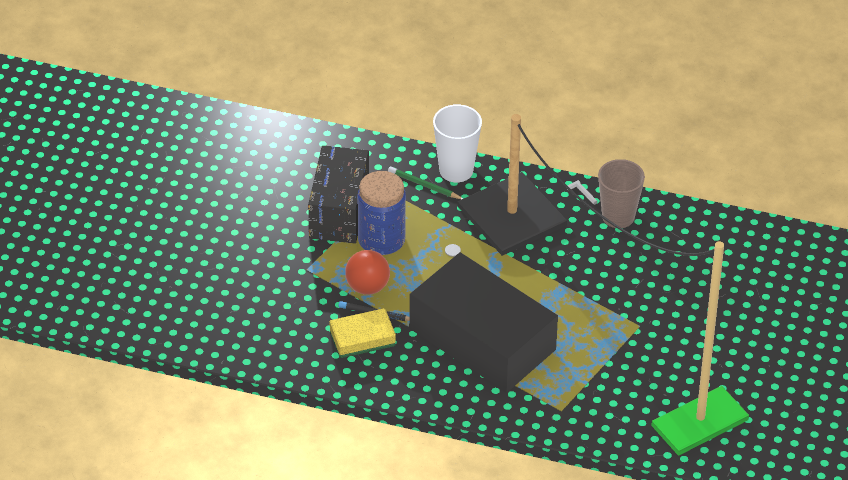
**What's the camera depth reading for the pencil seen at (423,183)? Answer in a sentence.**
It's 511 cm away.

**How far does point (378,319) lie from the point of view of this shot? Tell me briefly.**
About 489 cm from the camera.

**Measure the ball seen at (367,272) to the pencil seen at (423,183), straight line. Tell me briefly.**
25 cm or so.

